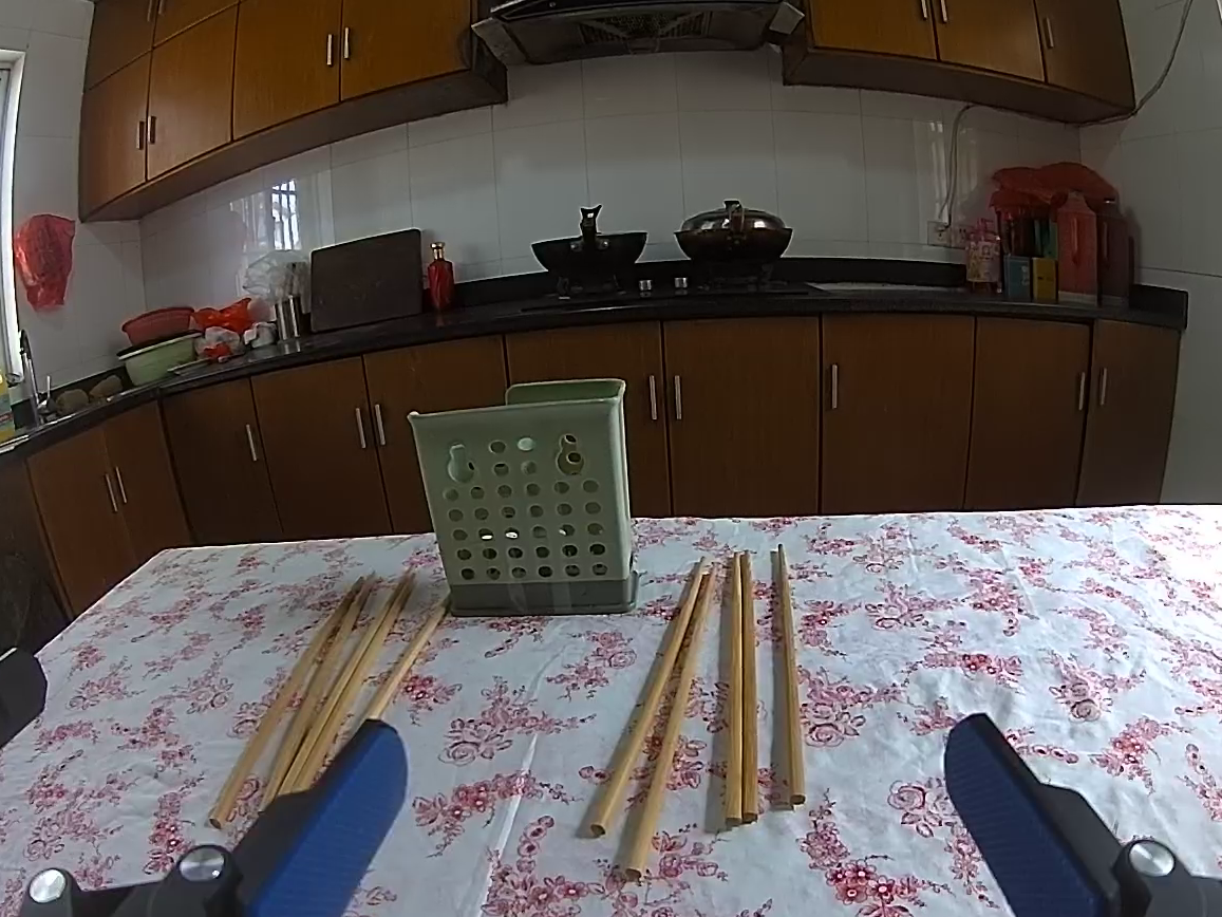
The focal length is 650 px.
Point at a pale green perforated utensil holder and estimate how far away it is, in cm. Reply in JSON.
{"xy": [525, 483], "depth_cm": 38.7}
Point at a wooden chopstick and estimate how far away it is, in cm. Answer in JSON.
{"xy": [637, 850], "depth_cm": 23.8}
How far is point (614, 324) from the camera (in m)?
1.443
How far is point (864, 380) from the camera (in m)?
1.508
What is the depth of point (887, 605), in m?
0.417
